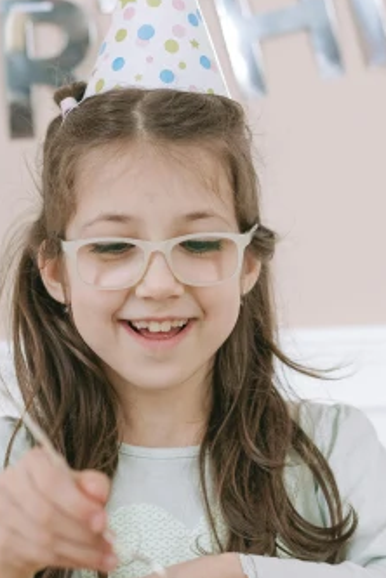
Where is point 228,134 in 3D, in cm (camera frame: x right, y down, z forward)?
(4, -16, 145)

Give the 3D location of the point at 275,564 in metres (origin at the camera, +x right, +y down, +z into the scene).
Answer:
(0.07, 0.23, 1.17)

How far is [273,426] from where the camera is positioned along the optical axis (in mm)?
1480

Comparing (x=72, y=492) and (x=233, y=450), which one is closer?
(x=72, y=492)

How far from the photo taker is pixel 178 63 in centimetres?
145

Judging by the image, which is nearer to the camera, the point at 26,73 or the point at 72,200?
the point at 72,200

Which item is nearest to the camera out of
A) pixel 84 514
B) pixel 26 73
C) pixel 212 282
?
pixel 84 514

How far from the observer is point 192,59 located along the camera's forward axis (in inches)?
57.5

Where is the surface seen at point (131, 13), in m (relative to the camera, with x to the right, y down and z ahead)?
(-0.06, -0.28, 1.47)

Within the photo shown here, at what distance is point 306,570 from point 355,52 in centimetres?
118

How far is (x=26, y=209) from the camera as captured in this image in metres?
2.12

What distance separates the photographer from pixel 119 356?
1.38 meters

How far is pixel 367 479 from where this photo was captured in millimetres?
1430

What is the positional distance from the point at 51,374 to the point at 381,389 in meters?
0.81

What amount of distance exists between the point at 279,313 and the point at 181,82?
0.76 m

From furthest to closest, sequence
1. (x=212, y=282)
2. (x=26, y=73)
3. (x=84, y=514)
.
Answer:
1. (x=26, y=73)
2. (x=212, y=282)
3. (x=84, y=514)

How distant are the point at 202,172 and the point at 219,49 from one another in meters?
0.82

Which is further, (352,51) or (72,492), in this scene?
(352,51)

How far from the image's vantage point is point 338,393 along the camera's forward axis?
7.07 feet

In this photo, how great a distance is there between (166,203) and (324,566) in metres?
0.37

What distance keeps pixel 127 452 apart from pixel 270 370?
19 cm

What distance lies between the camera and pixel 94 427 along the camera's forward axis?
1.46 metres

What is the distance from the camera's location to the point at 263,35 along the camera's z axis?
2.17 metres
